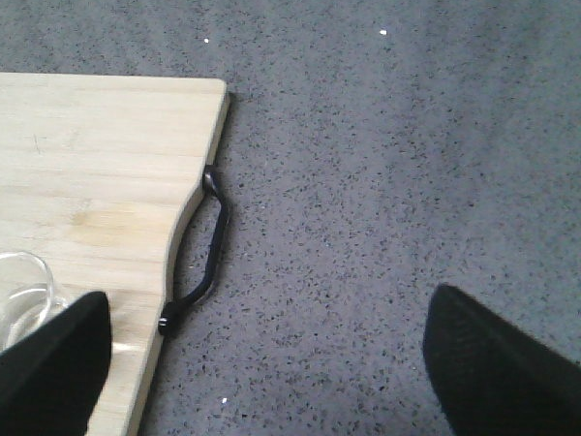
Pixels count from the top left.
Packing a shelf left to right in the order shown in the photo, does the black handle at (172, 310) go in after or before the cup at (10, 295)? After.
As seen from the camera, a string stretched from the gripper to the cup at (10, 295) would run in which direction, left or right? Left.
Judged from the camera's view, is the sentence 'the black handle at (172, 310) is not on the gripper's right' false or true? True.
